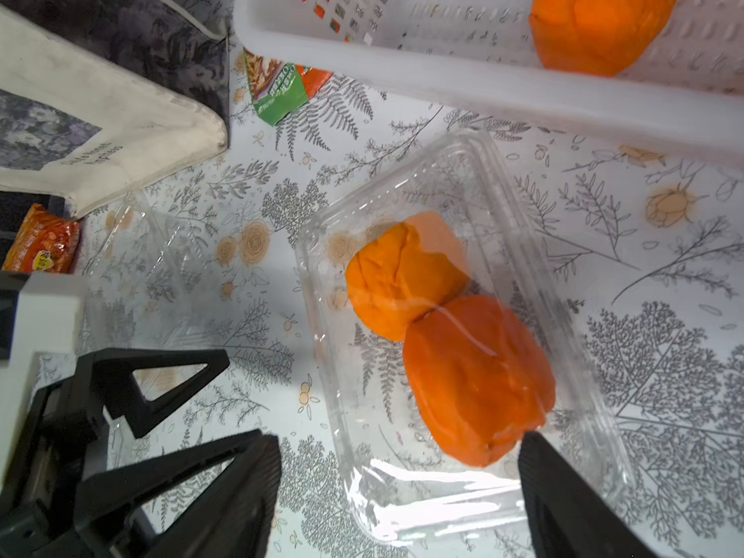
Does the cloth bag near [33, 118] need moving right or left to be centred horizontally in the frame?
right
To get the container near [415, 494] to the cloth bag near [33, 118], which way does it have to go in the frame: down or up?
up
Imagine someone sliding the container near [415, 494] over to the cloth bag near [33, 118]. Right or left, in the image?
left
